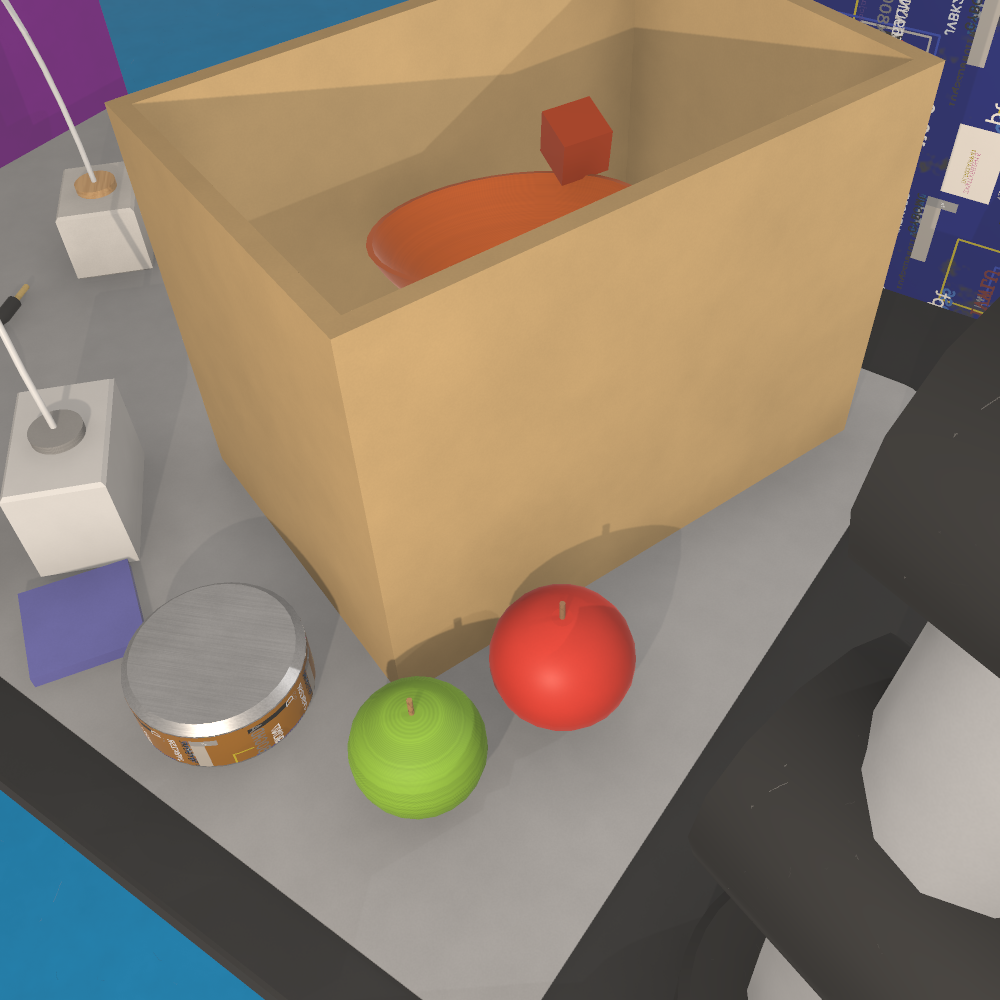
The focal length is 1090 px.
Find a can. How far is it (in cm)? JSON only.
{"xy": [219, 674], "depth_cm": 49.0}
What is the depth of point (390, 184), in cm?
57.2
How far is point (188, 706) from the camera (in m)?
0.48
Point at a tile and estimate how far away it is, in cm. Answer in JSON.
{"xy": [79, 621], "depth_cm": 54.7}
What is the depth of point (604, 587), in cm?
55.7
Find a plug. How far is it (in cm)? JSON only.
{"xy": [12, 305], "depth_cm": 72.4}
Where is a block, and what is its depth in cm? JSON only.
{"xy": [575, 140], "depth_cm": 53.9}
